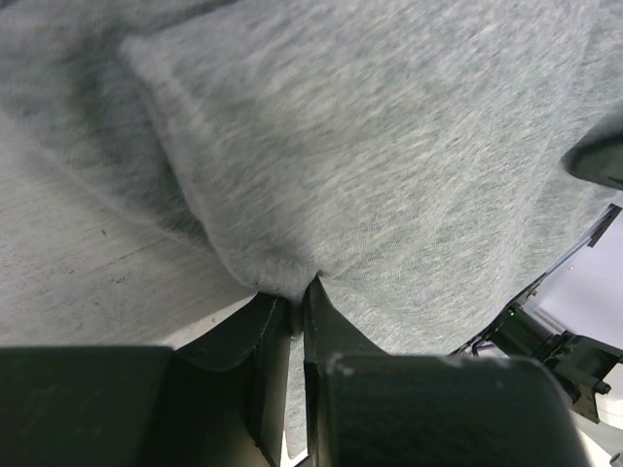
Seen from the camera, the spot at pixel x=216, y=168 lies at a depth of 9.5 cm.
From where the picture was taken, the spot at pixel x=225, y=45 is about 8.0 cm away.
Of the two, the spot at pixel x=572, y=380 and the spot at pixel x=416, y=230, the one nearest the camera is the spot at pixel x=416, y=230.
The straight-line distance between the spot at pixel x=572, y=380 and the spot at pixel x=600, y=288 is 38.4 cm.
